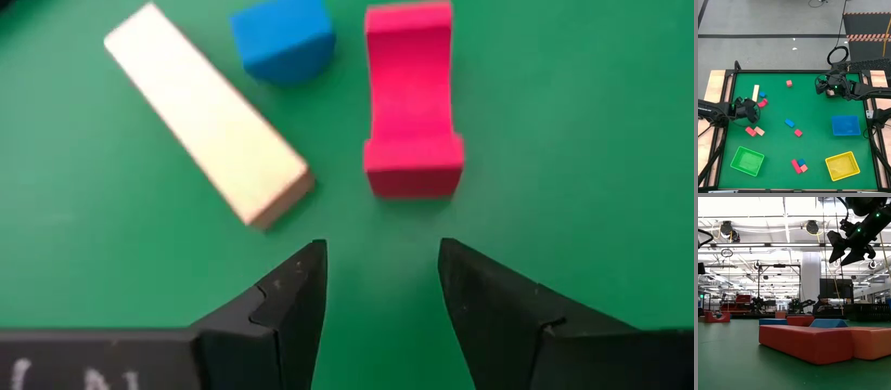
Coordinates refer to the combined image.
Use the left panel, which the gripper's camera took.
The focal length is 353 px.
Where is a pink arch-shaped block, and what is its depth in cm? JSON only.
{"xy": [410, 109], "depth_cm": 12.0}
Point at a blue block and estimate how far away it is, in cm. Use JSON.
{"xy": [284, 39], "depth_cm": 14.1}
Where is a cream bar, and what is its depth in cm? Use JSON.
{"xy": [207, 114], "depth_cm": 14.3}
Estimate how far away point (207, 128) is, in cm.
14.1
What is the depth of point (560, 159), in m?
0.132
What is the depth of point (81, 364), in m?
0.036
